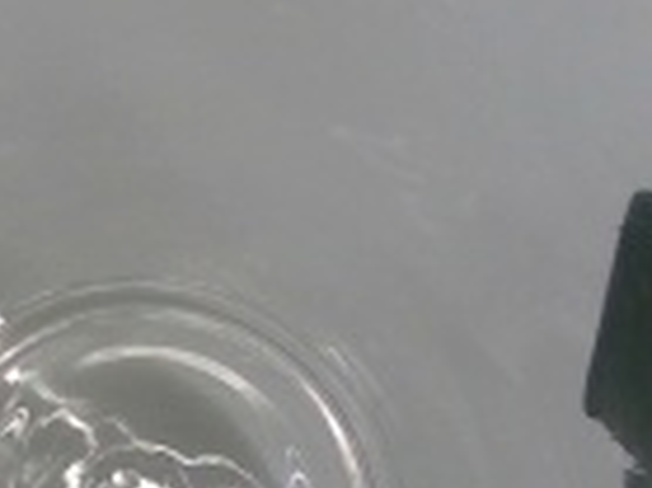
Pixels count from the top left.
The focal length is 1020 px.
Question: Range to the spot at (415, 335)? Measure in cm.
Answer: 20.9 centimetres.

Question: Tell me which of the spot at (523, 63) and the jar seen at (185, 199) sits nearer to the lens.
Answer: The jar seen at (185, 199).

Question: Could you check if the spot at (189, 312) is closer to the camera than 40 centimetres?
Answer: Yes.

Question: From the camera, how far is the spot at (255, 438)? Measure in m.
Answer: 0.187 metres.

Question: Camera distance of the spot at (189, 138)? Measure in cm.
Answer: 22.0 centimetres.

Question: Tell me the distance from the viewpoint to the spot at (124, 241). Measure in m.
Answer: 0.205 metres.

